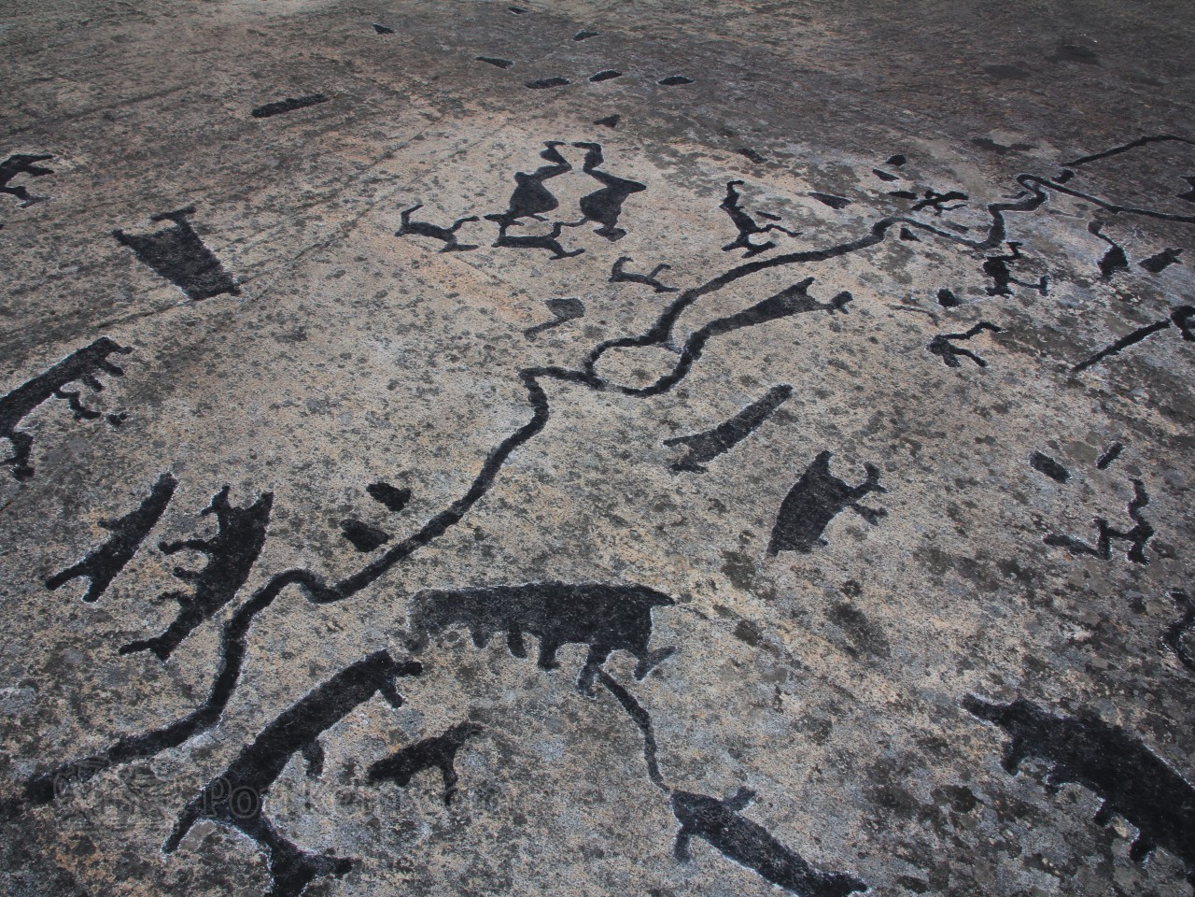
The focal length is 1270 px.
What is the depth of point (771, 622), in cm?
207.5
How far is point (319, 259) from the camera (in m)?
2.758
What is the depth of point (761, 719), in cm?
194.8
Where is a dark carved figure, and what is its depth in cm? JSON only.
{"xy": [547, 620], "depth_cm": 204.5}
